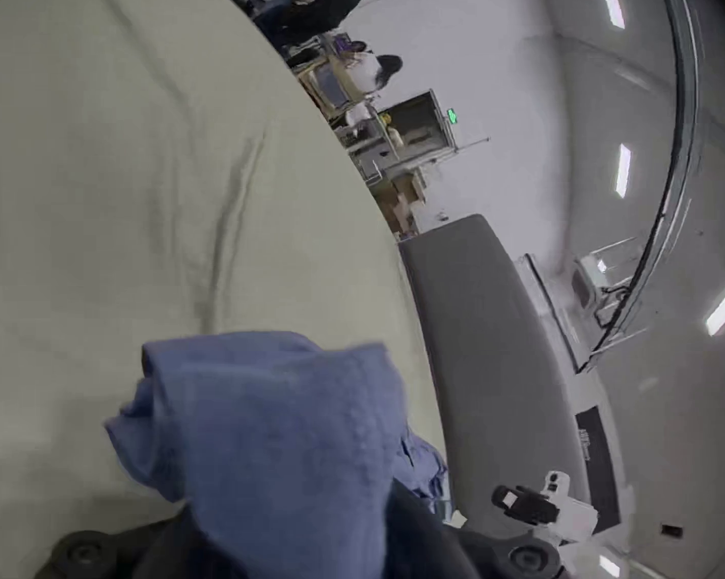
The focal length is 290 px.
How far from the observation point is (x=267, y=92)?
1.565ft

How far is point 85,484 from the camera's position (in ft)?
0.203

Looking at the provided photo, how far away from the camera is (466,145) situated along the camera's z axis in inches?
235.50

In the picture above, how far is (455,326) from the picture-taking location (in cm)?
118.4

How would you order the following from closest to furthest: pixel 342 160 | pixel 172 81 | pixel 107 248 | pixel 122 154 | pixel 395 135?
pixel 107 248, pixel 122 154, pixel 172 81, pixel 342 160, pixel 395 135

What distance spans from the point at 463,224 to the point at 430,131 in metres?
5.965

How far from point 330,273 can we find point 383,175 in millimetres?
6089

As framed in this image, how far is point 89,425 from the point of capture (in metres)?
0.077

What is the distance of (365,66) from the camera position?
6.900 ft

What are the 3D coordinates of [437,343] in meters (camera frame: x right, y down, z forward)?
(0.316, 0.217, 1.178)

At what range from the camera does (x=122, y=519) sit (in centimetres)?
6.7

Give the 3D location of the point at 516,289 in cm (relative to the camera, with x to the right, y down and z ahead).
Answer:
(66.6, -1.4, 115.2)

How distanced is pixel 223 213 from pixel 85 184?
0.129 m

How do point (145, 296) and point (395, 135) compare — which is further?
point (395, 135)

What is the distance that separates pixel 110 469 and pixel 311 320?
253mm

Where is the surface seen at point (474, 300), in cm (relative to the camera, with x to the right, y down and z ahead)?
(48.6, 3.9, 121.3)

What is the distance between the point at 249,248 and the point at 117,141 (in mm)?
151

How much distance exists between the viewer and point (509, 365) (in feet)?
3.280

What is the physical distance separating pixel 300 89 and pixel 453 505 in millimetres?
1550

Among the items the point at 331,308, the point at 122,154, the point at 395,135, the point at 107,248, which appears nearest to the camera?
the point at 107,248

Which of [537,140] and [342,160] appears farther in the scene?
[537,140]

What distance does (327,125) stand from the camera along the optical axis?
1.051m

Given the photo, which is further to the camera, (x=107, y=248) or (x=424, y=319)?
(x=424, y=319)
